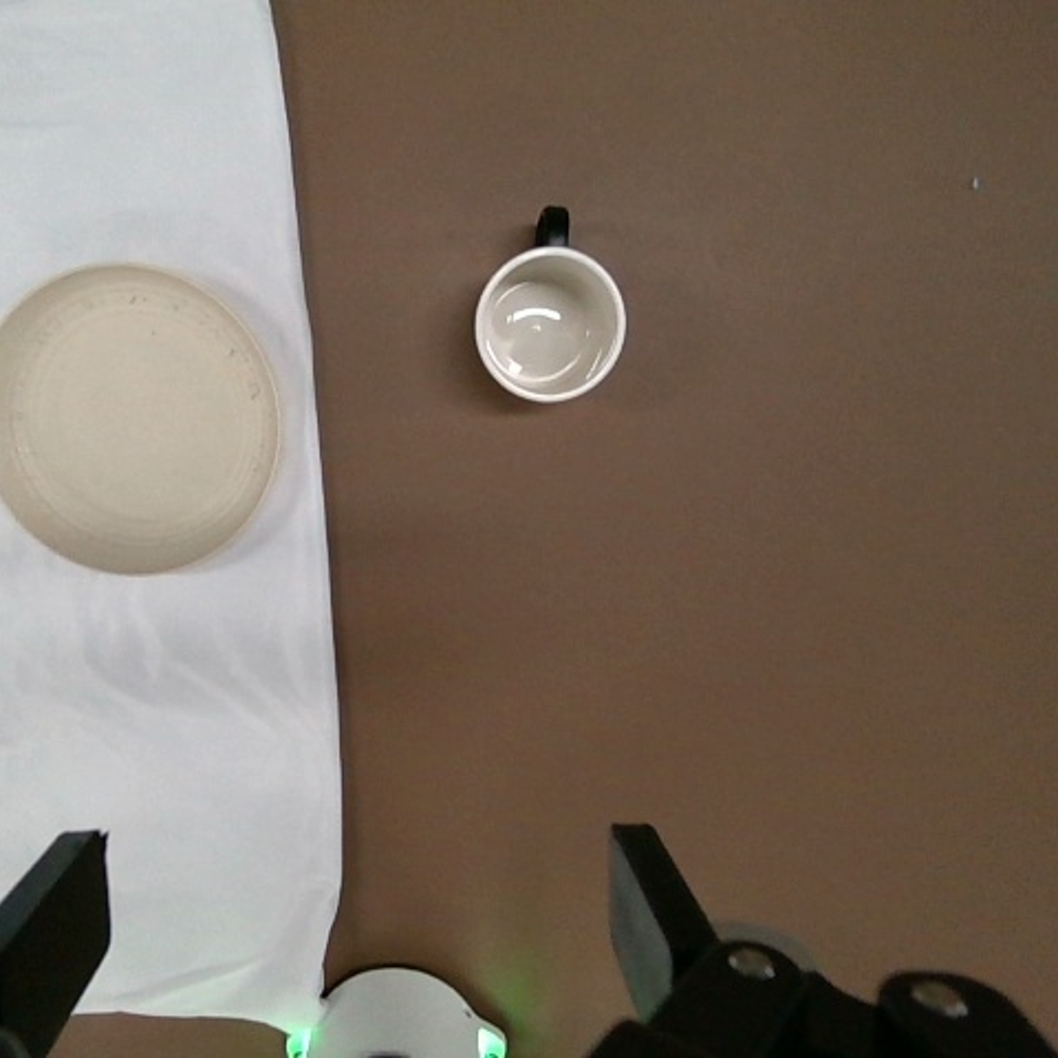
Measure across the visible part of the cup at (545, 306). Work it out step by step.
Actual size ≈ 10.0 cm
Opposite edges: (499, 271), (616, 361)
Apparent size = sqrt((616 - 499)^2 + (361 - 271)^2) = 148 px
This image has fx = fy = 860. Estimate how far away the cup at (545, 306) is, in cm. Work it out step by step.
Depth = focal length * actual size / apparent size = 860 * 10.0 / 148 = 58.1 cm
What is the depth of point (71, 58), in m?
0.59
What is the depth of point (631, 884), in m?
0.13
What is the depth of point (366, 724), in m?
0.68
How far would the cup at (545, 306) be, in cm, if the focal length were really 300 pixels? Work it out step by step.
Depth = focal length * actual size / apparent size = 300 * 10.0 / 148 = 20.3 cm
